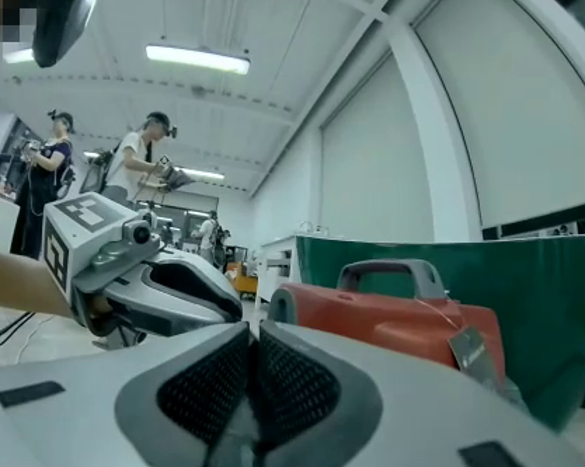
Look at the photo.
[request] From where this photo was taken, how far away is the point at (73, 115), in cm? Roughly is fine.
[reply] 245 cm.
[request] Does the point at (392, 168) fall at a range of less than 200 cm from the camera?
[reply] Yep.
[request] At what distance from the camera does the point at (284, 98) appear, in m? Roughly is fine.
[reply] Its depth is about 2.78 m.
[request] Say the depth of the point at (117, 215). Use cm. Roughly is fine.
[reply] Somewhere near 16 cm.
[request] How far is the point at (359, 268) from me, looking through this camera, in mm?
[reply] Estimated at 263 mm.
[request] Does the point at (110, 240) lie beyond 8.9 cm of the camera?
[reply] Yep.
